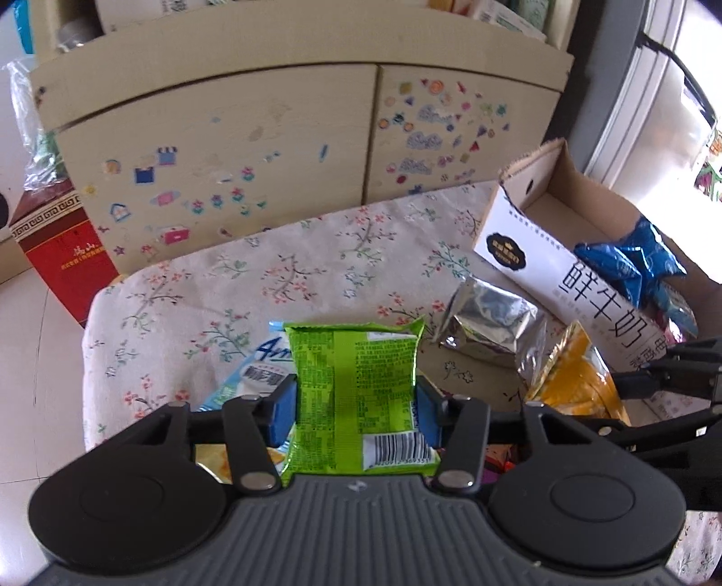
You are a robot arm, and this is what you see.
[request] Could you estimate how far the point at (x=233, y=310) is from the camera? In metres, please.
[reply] 0.247 metres
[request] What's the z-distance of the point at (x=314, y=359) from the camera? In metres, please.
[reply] 0.147 metres
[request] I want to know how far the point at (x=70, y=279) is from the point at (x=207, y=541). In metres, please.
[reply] 0.586 metres
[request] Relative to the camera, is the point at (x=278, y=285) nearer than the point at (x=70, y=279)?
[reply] Yep
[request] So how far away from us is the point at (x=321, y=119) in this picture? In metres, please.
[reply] 0.251 metres
